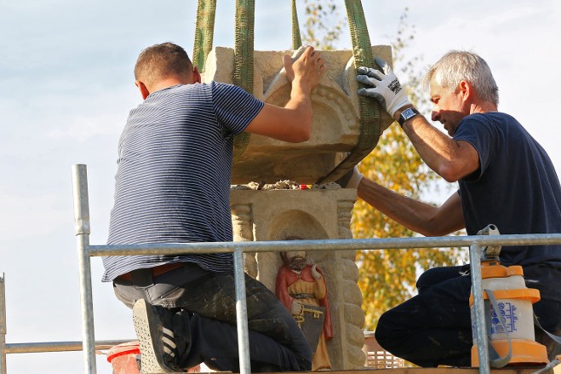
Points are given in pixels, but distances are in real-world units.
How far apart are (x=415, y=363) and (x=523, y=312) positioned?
95.9 inches

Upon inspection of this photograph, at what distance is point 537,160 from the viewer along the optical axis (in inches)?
458

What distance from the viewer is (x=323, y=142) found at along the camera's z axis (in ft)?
41.6

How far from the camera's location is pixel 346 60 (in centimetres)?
1285

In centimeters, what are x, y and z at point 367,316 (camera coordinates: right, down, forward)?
(107, 159, 2768)

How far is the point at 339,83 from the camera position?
12.7 metres

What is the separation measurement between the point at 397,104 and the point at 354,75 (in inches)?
22.7

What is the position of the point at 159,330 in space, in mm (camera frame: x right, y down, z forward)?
(-515, 610, 9595)

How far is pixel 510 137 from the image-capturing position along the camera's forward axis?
11.5 m

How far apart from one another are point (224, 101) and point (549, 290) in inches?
74.6

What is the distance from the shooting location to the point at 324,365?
1263 cm

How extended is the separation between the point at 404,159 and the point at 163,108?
18.5 m

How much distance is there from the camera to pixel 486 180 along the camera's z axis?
1154 cm

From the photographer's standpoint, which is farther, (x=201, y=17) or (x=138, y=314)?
(x=201, y=17)

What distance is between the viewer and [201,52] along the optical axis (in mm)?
13143

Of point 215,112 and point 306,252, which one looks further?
point 306,252

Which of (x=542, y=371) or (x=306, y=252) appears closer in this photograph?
(x=542, y=371)

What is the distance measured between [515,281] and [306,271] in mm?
2744

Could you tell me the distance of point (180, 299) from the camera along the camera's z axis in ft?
32.5

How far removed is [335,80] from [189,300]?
3.08 metres

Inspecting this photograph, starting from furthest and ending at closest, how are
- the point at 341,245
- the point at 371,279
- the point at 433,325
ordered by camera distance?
1. the point at 371,279
2. the point at 433,325
3. the point at 341,245

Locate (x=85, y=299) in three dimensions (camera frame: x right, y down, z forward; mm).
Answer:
(-761, 438, 8783)

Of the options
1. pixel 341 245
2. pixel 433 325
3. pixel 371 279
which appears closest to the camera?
pixel 341 245
